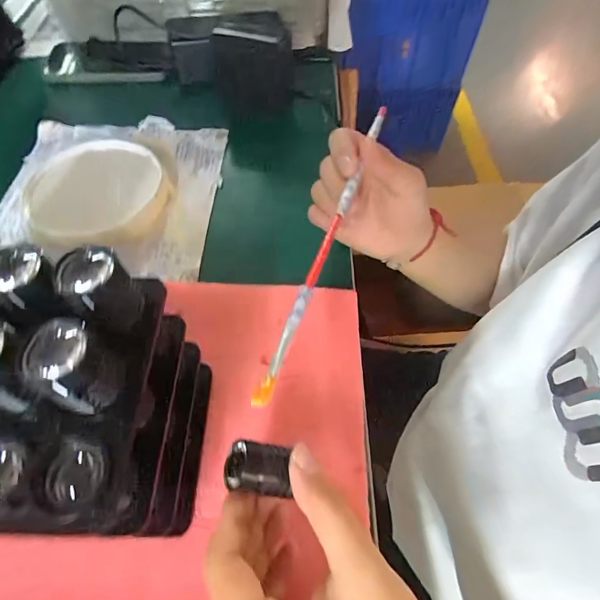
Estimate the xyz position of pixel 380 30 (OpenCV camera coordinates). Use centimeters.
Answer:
(23.9, -80.0, 114.4)

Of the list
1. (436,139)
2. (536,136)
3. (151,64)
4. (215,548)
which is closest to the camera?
(215,548)

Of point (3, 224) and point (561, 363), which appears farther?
point (3, 224)

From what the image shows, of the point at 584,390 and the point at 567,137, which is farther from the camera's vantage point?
the point at 567,137

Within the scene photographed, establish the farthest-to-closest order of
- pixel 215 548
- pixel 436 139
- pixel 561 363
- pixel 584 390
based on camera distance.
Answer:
pixel 436 139, pixel 561 363, pixel 584 390, pixel 215 548

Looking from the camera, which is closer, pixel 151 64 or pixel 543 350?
pixel 543 350

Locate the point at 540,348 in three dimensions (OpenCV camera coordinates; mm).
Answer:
(159, 32, 255)

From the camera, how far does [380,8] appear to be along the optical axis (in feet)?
3.568

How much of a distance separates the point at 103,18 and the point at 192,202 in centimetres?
31.5

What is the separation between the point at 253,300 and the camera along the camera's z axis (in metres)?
0.283

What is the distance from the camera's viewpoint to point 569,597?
0.193 meters

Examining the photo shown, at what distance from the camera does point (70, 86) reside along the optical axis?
456mm

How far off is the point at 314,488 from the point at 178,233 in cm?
24.2

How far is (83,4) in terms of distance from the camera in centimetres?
46.3

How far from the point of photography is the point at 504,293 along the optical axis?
1.245 ft

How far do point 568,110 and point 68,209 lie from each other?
230.1 centimetres

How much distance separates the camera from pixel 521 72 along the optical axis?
1687 mm

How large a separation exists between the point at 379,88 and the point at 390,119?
0.231 metres

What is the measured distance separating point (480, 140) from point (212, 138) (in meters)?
1.767

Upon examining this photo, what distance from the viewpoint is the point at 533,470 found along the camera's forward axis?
233 mm

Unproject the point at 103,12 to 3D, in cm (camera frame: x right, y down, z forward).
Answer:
(-23.8, -34.9, 46.9)

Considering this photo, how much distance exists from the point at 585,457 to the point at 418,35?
1.425 meters

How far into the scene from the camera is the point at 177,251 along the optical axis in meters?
0.324
